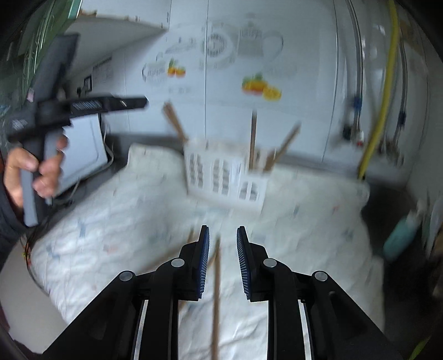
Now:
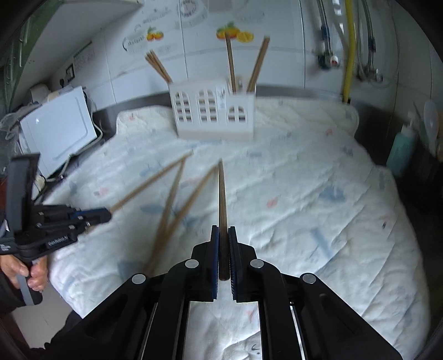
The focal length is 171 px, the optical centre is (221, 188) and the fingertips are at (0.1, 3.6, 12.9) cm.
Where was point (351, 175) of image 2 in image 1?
[342, 268]
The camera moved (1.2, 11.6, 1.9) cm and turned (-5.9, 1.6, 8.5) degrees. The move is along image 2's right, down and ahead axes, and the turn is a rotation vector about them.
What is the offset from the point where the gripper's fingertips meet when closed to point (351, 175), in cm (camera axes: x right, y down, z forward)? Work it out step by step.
Match in image 1: (342, 268)
Lens distortion: too large to triangulate
Estimated depth ≈ 23.9 cm
Right of the camera ≈ 23.2 cm
Down from the camera ≈ -2.3 cm
Offset = (right, down, depth) - fingertips = (23.2, -2.3, 23.9) - (0.1, 3.6, 12.9) = (23.1, -5.9, 11.0) cm
Between the fingers? no
